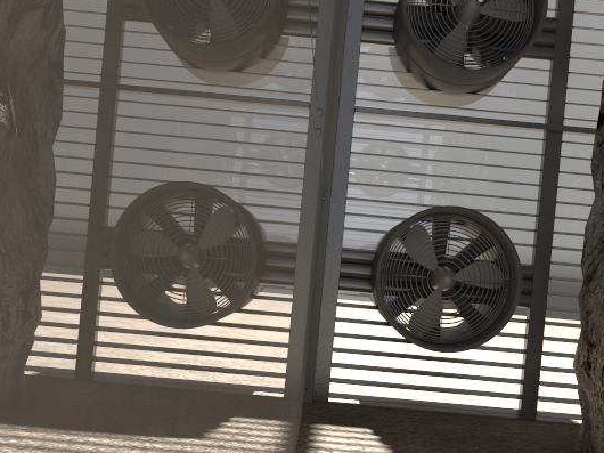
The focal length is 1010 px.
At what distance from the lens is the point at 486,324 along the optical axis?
11.3 meters

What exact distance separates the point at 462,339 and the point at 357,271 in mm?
1704

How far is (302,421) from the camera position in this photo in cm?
1061

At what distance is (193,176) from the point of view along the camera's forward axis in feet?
3.42

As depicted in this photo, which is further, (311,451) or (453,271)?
(453,271)

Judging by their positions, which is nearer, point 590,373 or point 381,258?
point 590,373

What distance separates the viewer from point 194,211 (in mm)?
1074

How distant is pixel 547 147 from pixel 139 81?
12.0 m

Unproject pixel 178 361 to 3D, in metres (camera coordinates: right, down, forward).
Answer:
(-0.13, 0.14, 1.05)

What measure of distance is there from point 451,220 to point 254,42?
32.5 feet

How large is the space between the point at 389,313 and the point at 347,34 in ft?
11.9

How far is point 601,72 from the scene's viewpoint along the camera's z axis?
491 inches

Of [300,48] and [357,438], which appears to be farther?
[357,438]

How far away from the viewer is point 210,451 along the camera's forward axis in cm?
145

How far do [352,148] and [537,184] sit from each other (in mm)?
2307

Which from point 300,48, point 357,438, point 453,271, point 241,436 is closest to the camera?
point 241,436

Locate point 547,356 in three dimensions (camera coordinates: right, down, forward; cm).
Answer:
(305, 161, 1236)

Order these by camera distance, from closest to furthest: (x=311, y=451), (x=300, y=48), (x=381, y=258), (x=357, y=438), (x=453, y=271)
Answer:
(x=300, y=48), (x=311, y=451), (x=357, y=438), (x=381, y=258), (x=453, y=271)

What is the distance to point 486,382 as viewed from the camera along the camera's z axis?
40.6 feet

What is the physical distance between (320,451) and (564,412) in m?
4.55

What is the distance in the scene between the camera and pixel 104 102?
25.0 inches

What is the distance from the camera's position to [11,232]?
18.6 inches

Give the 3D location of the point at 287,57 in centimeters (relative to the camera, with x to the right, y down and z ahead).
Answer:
(-3, -41, 248)
